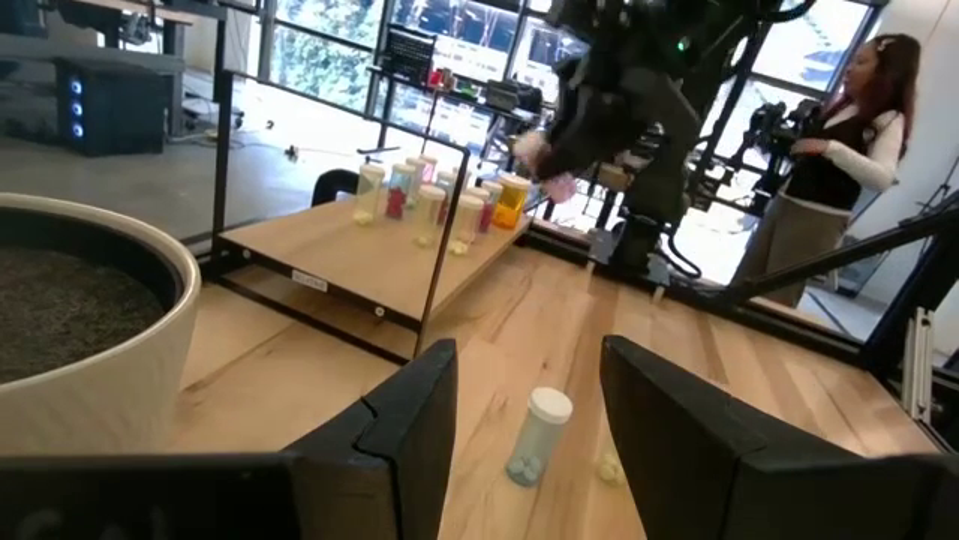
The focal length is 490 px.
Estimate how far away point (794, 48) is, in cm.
330.4
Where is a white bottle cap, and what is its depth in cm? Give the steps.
Pixel: (550, 405)
Endpoints: (530, 395), (570, 415)
Apparent size = √((570 - 530)² + (415 - 395)²) = 45 px
Physical size ≈ 2.7 cm
Depth = focal length · physical size / apparent size = 490 · 2.7 / 45 = 29.4 cm
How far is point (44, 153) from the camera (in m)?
2.277
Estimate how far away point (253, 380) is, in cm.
33.7
